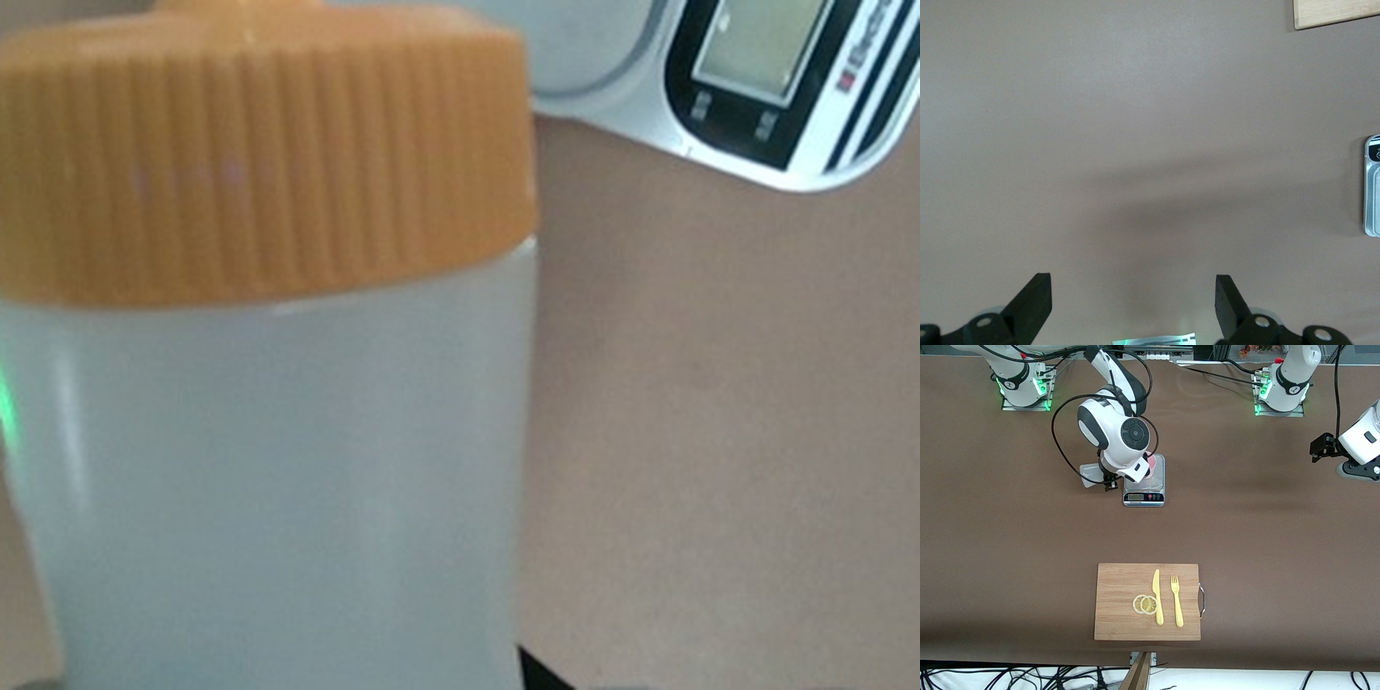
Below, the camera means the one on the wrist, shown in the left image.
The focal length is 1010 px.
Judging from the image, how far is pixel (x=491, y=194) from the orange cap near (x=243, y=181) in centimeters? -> 2.0 cm
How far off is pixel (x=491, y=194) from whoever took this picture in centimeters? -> 7.8 cm
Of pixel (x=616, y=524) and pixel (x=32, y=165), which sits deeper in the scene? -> pixel (x=616, y=524)
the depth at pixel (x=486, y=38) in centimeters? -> 7.8 cm
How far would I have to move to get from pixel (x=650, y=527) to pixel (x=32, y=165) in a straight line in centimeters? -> 25.3 cm
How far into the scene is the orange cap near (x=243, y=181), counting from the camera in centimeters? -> 6.7 cm
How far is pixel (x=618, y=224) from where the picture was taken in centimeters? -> 25.7 cm
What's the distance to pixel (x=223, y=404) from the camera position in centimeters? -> 7.2 cm
